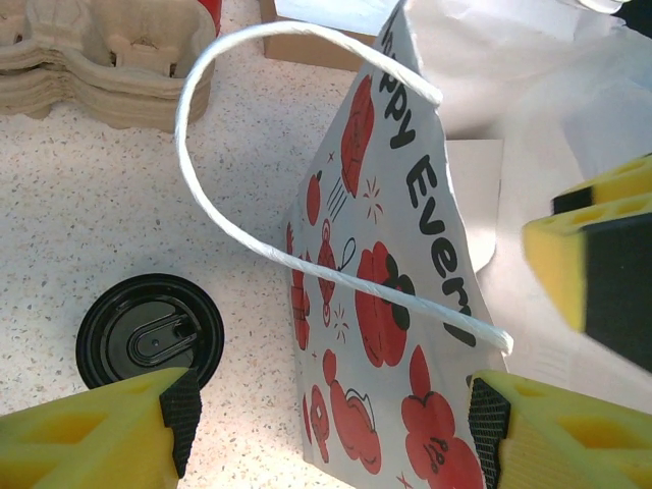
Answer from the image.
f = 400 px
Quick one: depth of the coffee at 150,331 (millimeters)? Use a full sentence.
The z-distance from the camera to the coffee at 150,331 is 272 mm.
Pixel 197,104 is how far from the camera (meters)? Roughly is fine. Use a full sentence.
Pixel 197,104 lies at roughly 0.32 m from the camera.
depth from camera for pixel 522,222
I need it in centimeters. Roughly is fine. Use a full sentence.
From where the picture was taken, pixel 522,222 is about 25 cm away.
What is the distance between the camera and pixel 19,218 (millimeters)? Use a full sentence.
The distance between the lens and pixel 19,218 is 308 mm.
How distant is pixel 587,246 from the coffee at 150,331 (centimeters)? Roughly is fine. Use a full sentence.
Going straight from the coffee at 150,331 to pixel 587,246 covers 26 cm.
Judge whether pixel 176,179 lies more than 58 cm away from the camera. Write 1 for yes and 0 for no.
0
